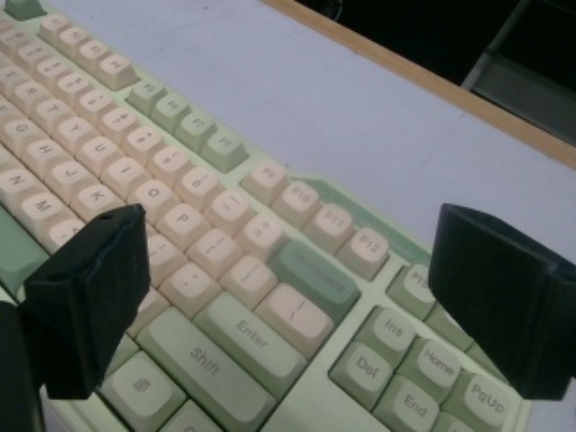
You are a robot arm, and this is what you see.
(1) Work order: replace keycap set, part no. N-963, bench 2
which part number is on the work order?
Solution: The part number is N-963.
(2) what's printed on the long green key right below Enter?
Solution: It's marked with the word Shift.
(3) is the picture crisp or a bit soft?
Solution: a bit soft and grainy
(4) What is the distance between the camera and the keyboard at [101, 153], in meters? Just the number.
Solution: 0.176
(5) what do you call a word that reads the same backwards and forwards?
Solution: a palindrome
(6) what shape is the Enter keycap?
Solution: a rounded, elongated rectangle
